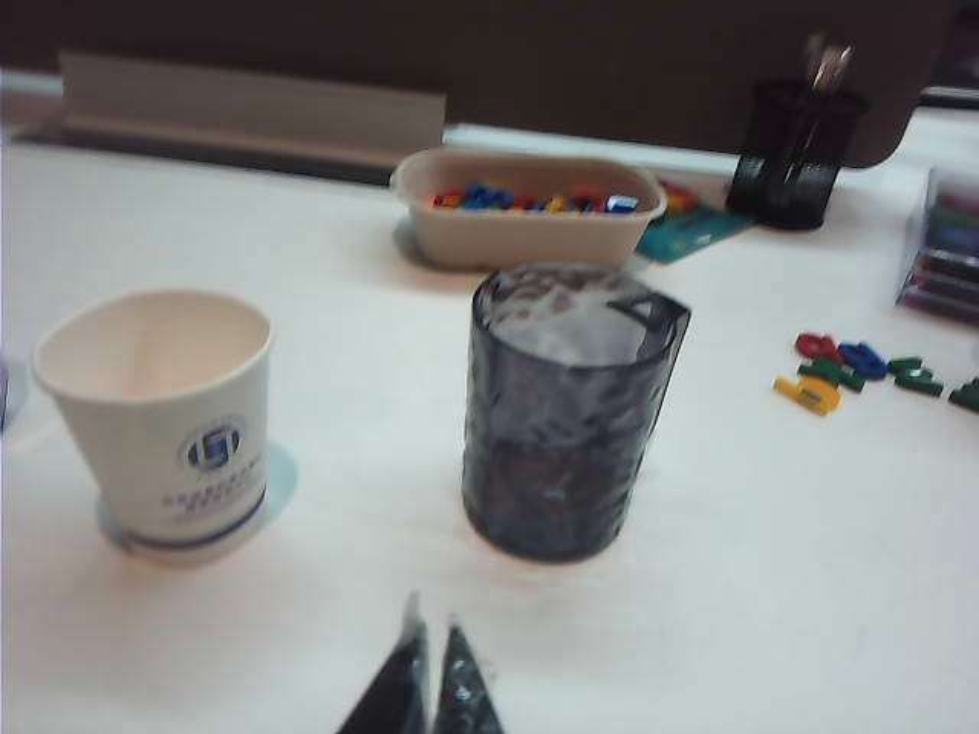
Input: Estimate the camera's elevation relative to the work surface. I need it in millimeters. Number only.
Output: 225
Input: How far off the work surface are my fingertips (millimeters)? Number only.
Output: 139
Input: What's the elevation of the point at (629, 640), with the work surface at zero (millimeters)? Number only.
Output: 0
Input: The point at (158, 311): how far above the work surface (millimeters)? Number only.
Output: 77
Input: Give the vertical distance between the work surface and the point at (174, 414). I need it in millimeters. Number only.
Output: 78
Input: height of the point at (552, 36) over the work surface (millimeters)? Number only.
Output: 108
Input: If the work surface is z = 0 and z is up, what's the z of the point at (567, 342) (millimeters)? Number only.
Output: 60
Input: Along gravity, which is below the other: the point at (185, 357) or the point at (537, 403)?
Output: point at (185, 357)
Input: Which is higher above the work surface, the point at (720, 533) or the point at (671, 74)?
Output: point at (671, 74)
